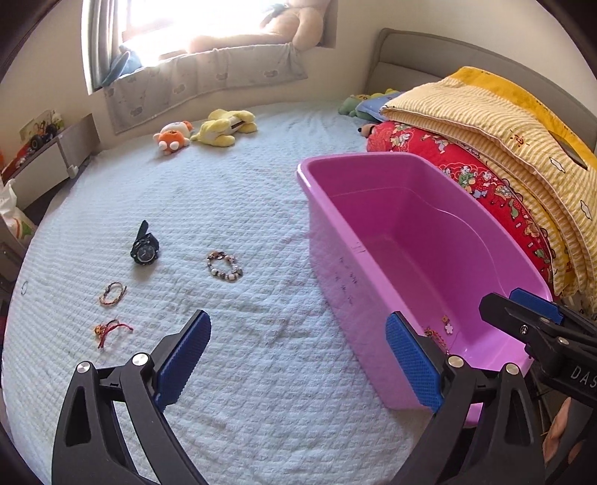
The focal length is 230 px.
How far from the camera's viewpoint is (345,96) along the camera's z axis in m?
1.284

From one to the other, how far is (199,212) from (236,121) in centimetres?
50.8

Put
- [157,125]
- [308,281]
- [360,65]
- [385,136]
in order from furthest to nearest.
[360,65] → [157,125] → [385,136] → [308,281]

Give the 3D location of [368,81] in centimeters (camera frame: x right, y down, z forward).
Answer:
(47.7, -116.2, 121.3)

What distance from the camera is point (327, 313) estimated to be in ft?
1.154

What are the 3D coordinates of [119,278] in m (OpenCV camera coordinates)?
(-0.374, 0.061, 0.368)

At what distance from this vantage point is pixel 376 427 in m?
0.228

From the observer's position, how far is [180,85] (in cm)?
85.5

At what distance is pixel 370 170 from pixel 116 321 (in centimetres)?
52.0

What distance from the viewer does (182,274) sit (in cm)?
38.2

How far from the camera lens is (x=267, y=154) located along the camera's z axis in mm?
707

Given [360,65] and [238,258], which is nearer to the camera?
[238,258]

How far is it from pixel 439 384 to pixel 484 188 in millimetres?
407

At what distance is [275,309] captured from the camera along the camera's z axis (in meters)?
0.349

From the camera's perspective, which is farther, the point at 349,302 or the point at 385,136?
the point at 385,136

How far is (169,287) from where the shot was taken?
36.5 centimetres

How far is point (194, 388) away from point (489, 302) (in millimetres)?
349
